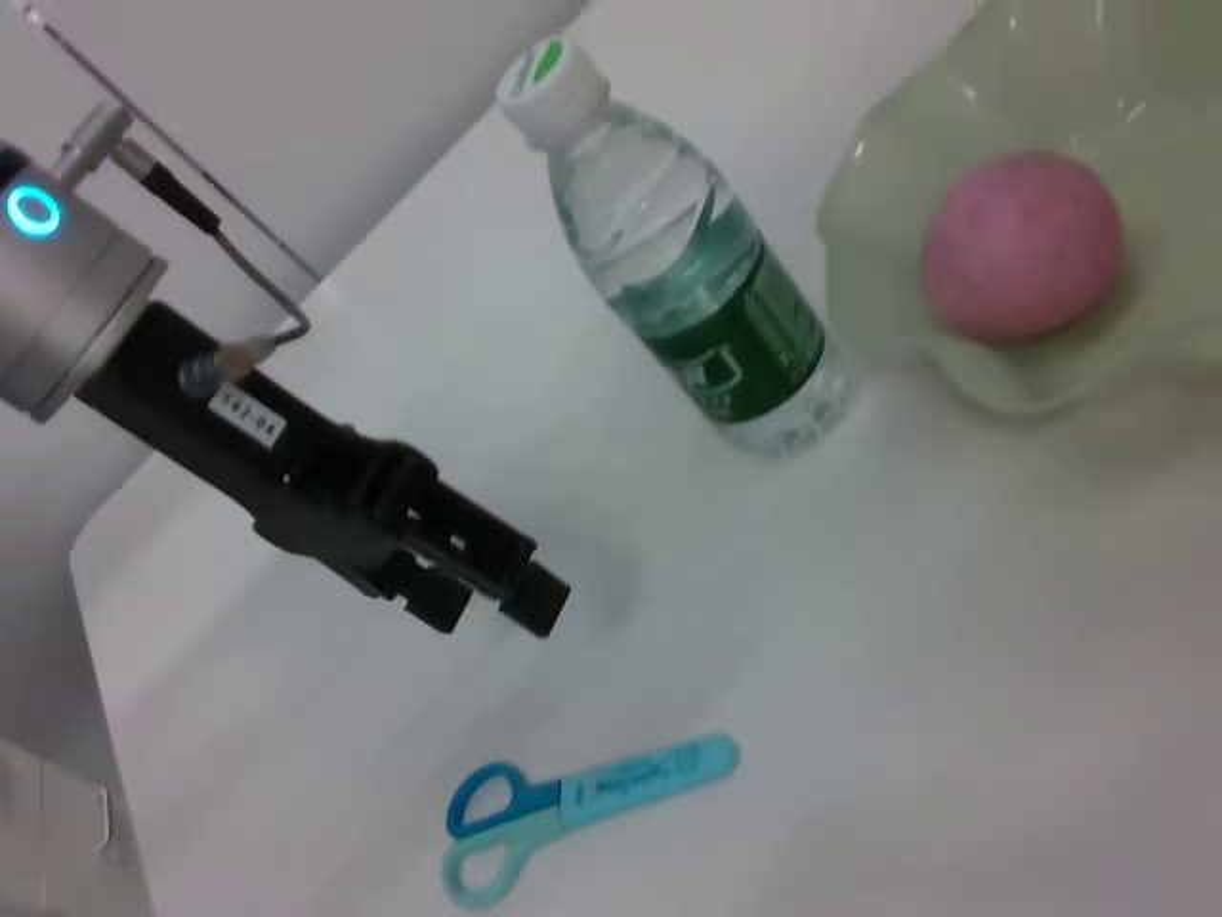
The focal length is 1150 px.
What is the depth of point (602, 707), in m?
0.43
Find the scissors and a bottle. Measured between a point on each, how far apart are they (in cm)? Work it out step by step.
Scissors: at (575, 809), depth ~ 40.1 cm
Bottle: at (688, 287), depth ~ 39.0 cm
Offset across the image ~ 18.3 cm
Depth offset = 40.1 - 39.0 = 1.1 cm
Total distance = sqrt(offset across the image**2 + depth offset**2) = sqrt(18.3**2 + 1.1**2) = 18.3 cm
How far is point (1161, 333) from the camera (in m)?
0.39
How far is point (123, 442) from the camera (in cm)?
81.1
